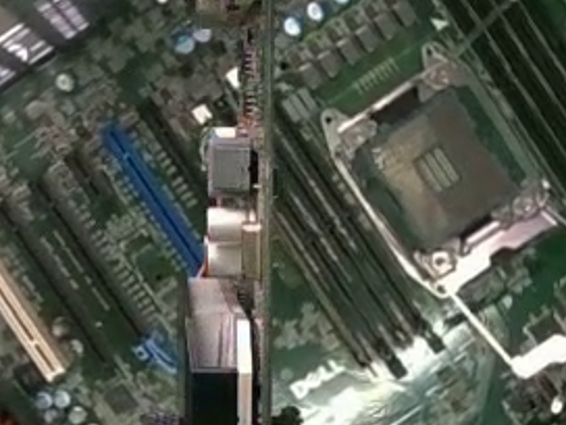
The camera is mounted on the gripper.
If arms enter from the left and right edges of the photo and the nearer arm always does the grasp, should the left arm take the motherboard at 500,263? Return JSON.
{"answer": "no"}
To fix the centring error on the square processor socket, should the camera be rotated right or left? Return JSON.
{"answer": "right"}
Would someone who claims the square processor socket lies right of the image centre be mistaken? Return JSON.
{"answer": "no"}
